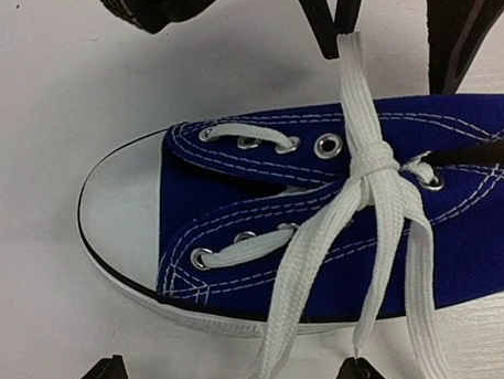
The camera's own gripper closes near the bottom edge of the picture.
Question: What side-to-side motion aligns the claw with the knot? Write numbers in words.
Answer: right by four centimetres

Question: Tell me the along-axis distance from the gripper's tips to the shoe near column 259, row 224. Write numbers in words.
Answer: five centimetres

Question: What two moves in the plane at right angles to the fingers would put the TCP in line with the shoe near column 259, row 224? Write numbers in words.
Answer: right by one centimetre, then up by two centimetres

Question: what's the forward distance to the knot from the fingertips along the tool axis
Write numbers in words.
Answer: three centimetres

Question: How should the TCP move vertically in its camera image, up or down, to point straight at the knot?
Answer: up

